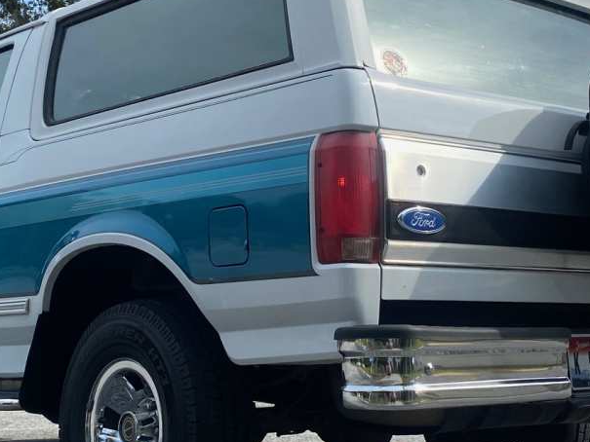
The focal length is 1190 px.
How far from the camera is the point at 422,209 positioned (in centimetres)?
389

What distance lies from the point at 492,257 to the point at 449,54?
35.7 inches

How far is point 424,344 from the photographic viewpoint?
3.67 metres

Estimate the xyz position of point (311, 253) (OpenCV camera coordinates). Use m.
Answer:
(0.05, 0.10, 3.80)

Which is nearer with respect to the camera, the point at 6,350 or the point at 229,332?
the point at 229,332

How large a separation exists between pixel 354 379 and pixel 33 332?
6.39 feet

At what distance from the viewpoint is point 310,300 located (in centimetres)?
383

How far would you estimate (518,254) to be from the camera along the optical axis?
4176 millimetres

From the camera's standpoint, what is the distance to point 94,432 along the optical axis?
4.67 m

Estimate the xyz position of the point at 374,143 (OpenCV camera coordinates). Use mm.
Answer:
(256, -249, 3798)

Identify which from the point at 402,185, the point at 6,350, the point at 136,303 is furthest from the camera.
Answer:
the point at 6,350

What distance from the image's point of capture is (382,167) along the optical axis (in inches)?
149

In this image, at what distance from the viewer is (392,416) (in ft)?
12.1

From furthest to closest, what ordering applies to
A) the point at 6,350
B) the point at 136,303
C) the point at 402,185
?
1. the point at 6,350
2. the point at 136,303
3. the point at 402,185

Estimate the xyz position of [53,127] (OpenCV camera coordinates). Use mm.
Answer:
(-1087, -424, 5314)

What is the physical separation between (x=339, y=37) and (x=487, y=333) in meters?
1.10

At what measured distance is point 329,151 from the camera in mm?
3794

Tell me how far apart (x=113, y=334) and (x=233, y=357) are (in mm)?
647

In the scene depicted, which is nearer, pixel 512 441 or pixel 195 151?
pixel 195 151

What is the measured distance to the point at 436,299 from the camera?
12.8 feet

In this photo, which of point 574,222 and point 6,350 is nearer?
point 574,222

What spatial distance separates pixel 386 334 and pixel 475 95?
1.08 metres

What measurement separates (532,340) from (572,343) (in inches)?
10.9
